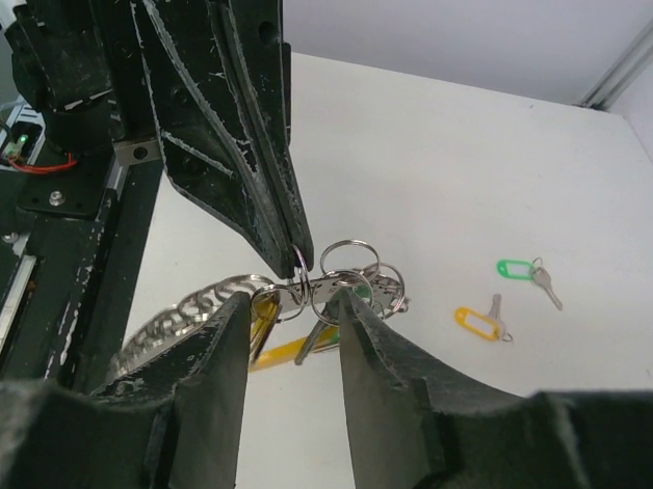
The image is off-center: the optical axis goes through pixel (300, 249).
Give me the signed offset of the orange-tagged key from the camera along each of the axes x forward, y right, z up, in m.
0.455, 0.176, -0.073

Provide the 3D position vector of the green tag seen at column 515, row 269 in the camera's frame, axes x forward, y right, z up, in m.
0.504, 0.243, -0.023

